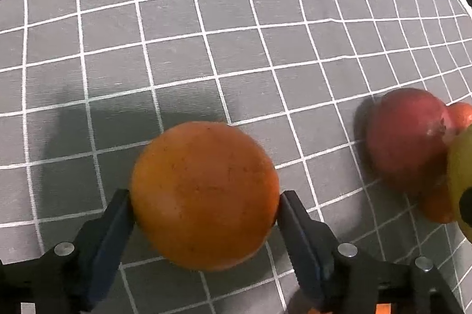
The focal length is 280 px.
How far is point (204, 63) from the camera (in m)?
0.177
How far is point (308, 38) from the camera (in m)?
0.194
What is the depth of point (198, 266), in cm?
10.0
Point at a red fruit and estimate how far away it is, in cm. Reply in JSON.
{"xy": [410, 133], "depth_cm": 13.3}
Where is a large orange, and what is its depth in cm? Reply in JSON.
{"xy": [204, 184], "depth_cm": 9.5}
